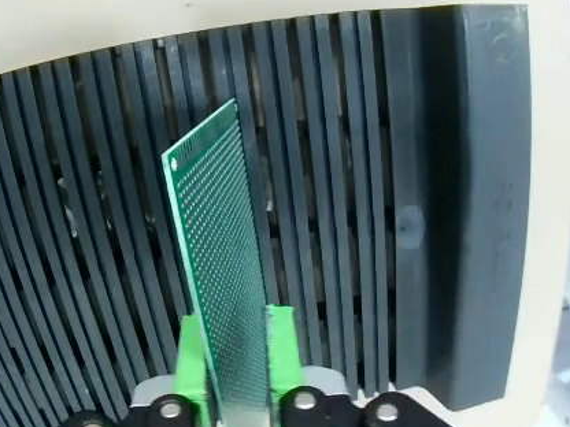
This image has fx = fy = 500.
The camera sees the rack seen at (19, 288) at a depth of 18.9 cm.
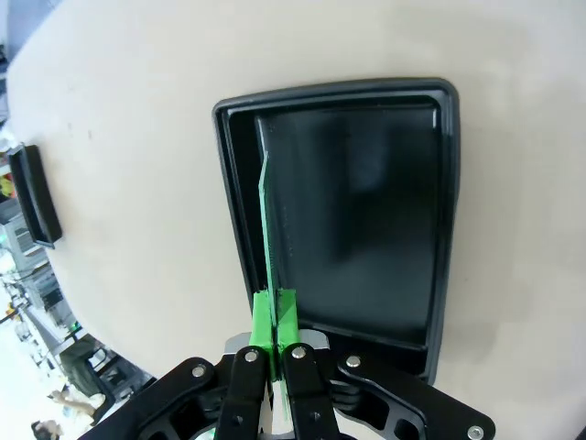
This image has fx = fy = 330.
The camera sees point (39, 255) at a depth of 169.8 cm.
